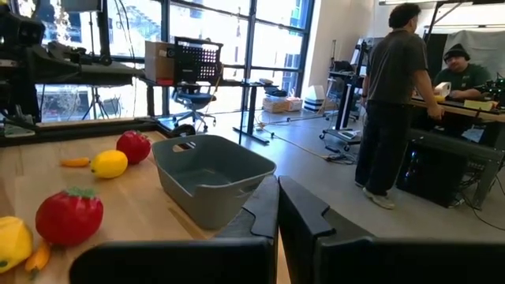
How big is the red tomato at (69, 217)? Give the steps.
Physical span: about 6.5 cm
Edges: (69, 189), (69, 245)
Span in the image = 245 - 189 = 56 px
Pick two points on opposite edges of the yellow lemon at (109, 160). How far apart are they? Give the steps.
Physical span: about 4.9 cm
Edges: (109, 151), (109, 177)
Span in the image = 177 - 151 = 26 px
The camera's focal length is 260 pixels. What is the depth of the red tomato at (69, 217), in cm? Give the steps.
Depth = focal length * physical span / span in the image = 260 * 6.5 / 56 = 30.2 cm
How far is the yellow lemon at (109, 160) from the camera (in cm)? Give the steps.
Depth = focal length * physical span / span in the image = 260 * 4.9 / 26 = 49.0 cm
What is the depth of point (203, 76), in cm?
260.2
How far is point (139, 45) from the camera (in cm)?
329.3
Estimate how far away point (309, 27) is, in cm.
528.8
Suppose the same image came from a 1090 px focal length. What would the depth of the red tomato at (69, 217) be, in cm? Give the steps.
Depth = focal length * physical span / span in the image = 1090 * 6.5 / 56 = 126.5 cm
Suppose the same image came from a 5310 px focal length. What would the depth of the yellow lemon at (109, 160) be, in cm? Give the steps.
Depth = focal length * physical span / span in the image = 5310 * 4.9 / 26 = 1000.7 cm
